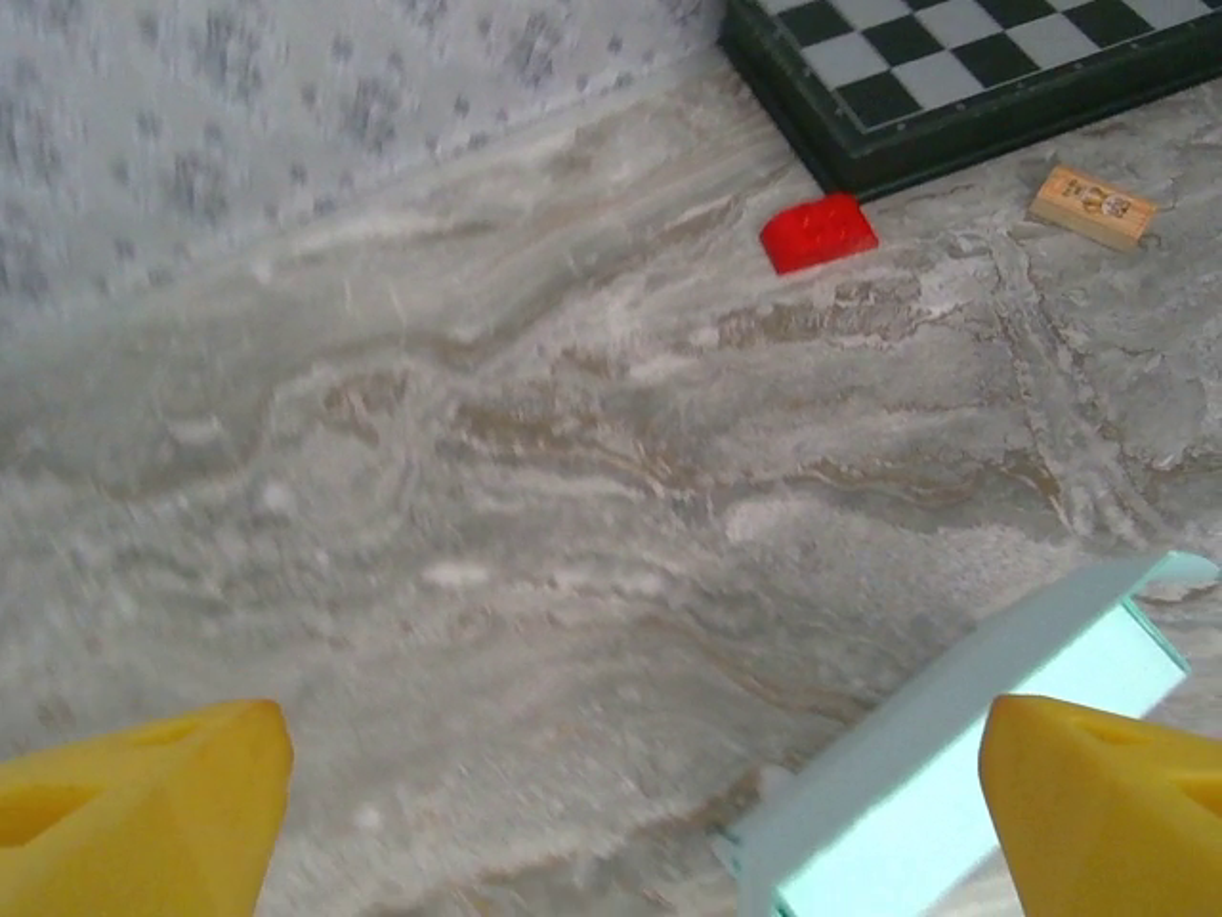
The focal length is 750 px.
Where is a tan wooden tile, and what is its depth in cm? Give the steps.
Position in the image: (1093, 205)
Opposite edges: (1082, 235), (1103, 181)
Size in the image = sqrt((1103 - 1082)^2 + (235 - 181)^2) = 58 px
Actual size ≈ 3.4 cm
Depth = focal length * actual size / size in the image = 750 * 3.4 / 58 = 44.0 cm
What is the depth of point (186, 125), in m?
0.423
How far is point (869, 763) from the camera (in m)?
0.229
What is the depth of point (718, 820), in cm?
31.8
